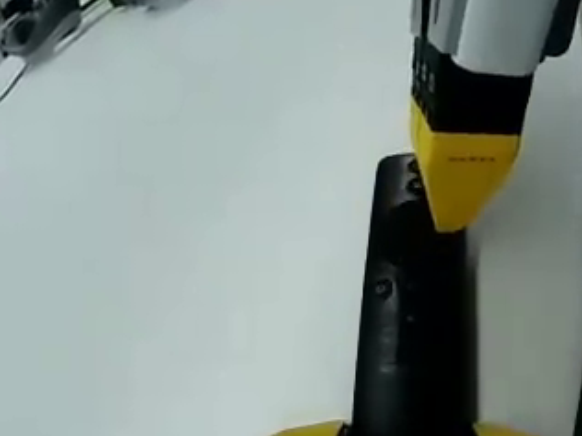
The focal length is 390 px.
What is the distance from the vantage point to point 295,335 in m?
0.147

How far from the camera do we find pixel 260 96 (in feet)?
0.805

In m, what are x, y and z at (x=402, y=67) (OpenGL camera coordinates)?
(0.067, 0.098, -0.230)

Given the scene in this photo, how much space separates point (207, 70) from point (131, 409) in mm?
238

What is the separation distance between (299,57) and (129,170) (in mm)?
139

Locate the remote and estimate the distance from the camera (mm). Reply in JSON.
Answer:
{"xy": [409, 348], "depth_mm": 108}

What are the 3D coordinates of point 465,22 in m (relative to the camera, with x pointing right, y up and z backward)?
(0.034, 0.043, -0.070)

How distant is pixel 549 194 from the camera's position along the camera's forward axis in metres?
0.149

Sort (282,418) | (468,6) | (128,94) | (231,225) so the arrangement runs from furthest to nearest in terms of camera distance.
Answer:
1. (128,94)
2. (231,225)
3. (282,418)
4. (468,6)

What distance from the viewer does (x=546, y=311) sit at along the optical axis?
121 mm

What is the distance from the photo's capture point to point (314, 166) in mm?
196

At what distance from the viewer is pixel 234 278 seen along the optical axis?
0.170m

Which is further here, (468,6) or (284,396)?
(284,396)

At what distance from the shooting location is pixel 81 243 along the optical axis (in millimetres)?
216

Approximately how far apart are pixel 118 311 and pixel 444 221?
15.8 centimetres

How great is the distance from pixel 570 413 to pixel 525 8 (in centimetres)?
13.0

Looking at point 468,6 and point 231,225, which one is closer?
point 468,6

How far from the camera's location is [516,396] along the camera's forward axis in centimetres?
10.8
